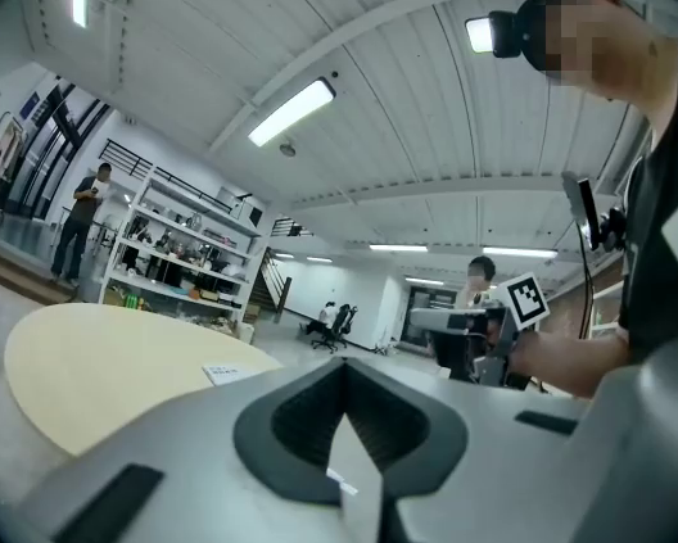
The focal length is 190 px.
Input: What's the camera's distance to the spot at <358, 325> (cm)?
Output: ~556.3 cm
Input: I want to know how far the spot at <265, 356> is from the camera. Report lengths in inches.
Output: ~35.5 in
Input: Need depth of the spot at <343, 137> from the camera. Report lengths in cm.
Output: ~198.1 cm
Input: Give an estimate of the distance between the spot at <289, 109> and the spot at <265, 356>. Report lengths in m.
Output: ~1.879 m
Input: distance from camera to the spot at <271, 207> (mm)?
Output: ~3641 mm
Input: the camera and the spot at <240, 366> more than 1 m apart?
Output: no
